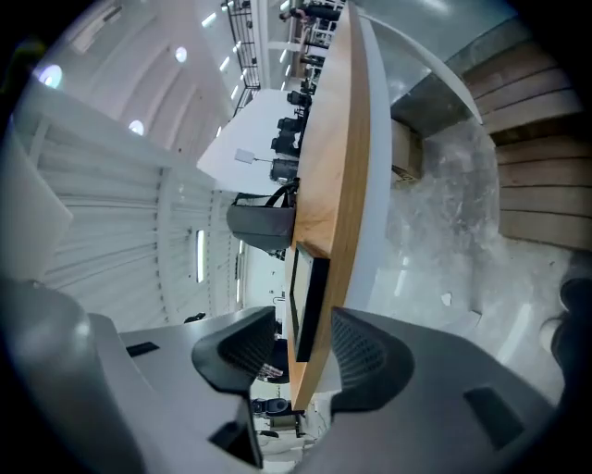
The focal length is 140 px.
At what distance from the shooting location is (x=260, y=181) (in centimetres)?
322.4

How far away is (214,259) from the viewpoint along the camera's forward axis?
3724mm

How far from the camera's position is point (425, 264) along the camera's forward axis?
23.90 inches

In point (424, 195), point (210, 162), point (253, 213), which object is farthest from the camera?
point (210, 162)

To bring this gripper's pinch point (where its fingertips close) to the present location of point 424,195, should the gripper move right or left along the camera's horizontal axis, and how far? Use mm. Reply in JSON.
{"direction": "right", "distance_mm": 761}

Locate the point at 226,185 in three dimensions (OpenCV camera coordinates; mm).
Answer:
(-1844, -1318, 3113)

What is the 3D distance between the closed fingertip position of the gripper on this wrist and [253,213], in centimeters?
46.0

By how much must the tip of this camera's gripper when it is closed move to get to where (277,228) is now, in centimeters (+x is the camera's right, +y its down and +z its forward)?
(-7.8, -9.2, 41.7)

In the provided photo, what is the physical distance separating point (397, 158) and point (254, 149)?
3.579 meters

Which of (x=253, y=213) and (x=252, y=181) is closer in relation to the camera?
(x=253, y=213)

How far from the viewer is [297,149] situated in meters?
3.054

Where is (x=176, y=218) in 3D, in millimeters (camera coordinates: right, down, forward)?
(-2352, -373, 2122)

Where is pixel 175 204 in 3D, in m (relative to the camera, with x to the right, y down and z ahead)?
(-2.310, -0.638, 2.034)

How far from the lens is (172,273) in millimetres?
2106

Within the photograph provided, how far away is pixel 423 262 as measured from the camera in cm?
63.0

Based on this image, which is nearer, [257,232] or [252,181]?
[257,232]

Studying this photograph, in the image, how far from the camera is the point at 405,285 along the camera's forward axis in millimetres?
719

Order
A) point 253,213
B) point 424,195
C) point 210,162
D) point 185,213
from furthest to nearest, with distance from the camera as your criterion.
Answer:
point 210,162
point 185,213
point 424,195
point 253,213

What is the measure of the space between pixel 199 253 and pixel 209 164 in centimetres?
233.3

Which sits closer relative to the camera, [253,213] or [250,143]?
[253,213]

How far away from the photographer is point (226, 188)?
122.91 inches

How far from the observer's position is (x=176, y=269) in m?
2.230

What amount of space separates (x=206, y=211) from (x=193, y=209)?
22.26 inches

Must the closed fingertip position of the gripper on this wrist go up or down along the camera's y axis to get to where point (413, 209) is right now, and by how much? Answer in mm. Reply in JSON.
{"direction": "up", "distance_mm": 240}

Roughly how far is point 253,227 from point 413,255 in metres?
0.893

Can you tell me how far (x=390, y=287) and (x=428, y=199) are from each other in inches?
24.20

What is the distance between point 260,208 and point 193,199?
3.102 meters
